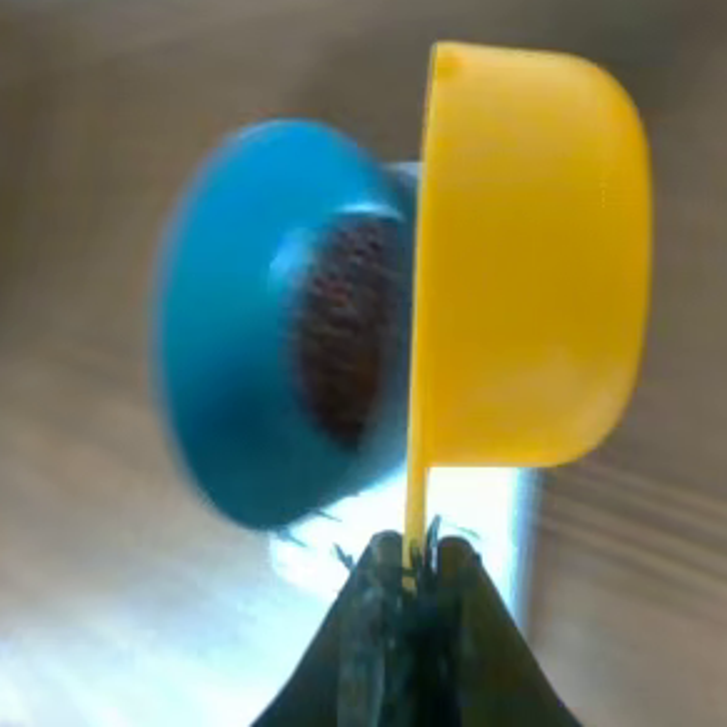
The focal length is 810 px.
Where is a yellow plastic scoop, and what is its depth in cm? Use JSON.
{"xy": [533, 228], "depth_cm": 10.2}
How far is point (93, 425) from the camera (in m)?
0.633
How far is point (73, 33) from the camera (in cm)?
74.0
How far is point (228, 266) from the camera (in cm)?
40.4
